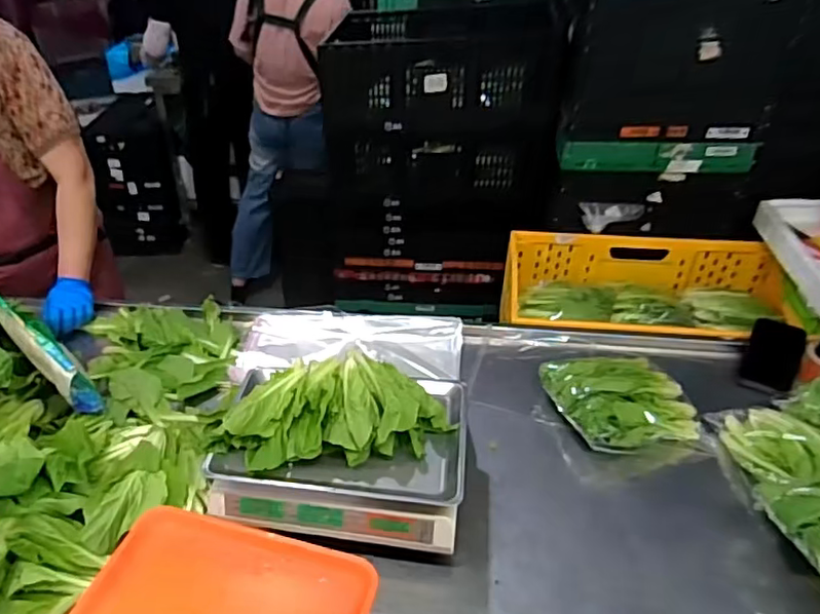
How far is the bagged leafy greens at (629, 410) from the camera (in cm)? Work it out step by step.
Edge pixels: (539, 368), (699, 437)
Actual size ≈ 27.6 cm
Apparent size = √((699 − 539)² + (437 − 368)²) = 174 px
Focal length ≈ 630 px
Depth = focal length × actual size ÷ apparent size = 630 × 27.6 ÷ 174 = 99.9 cm
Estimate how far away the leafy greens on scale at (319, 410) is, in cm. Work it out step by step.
Edge pixels: (216, 442), (446, 408)
Actual size ≈ 32.3 cm
Apparent size = √((446 − 216)² + (442 − 408)²) = 232 px
Depth = focal length × actual size ÷ apparent size = 630 × 32.3 ÷ 232 = 87.7 cm
